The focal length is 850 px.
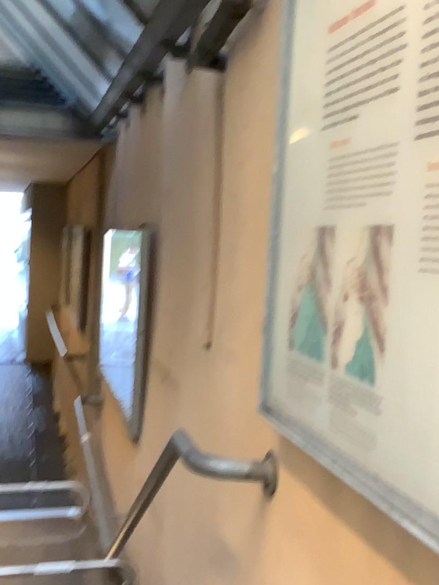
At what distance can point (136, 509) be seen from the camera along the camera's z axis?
2399mm

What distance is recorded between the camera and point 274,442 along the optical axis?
1.71 meters

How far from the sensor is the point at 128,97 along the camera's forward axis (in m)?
4.16

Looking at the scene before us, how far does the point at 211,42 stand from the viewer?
2.23 meters

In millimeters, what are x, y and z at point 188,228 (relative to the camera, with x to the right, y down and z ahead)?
(-104, -211, 2775)

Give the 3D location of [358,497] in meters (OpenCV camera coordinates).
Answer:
(0.20, 0.30, 1.23)

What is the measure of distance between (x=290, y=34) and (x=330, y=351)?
610mm

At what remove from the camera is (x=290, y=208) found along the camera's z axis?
1.50 metres

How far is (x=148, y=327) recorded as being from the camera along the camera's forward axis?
134 inches

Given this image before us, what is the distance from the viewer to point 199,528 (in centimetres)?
230

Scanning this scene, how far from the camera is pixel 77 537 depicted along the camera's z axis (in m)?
3.38

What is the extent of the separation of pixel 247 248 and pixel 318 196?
62 cm

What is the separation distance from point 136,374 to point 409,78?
2.62 m

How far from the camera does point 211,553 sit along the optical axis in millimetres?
2152

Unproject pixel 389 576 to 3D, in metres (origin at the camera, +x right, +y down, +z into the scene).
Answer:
(0.23, 0.38, 1.15)

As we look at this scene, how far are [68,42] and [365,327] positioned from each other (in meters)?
2.97
